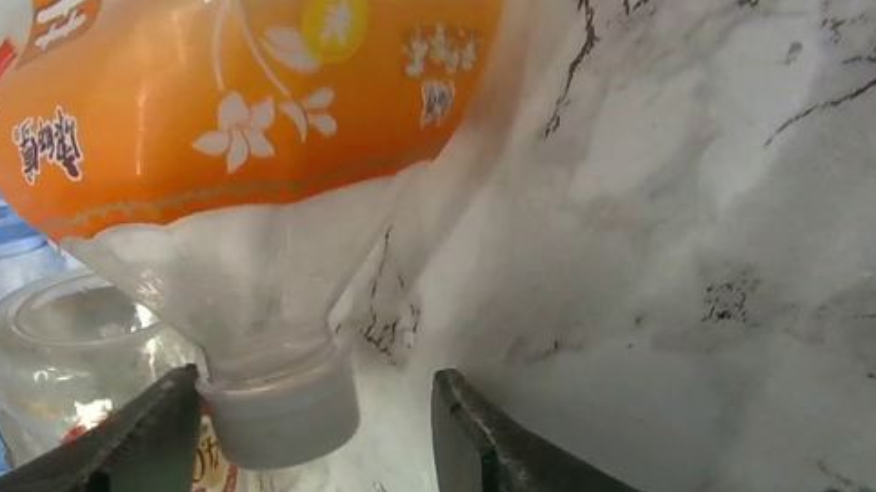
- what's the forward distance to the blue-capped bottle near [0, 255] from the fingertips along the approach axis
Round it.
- 0.07 meters
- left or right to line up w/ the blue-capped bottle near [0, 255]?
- left
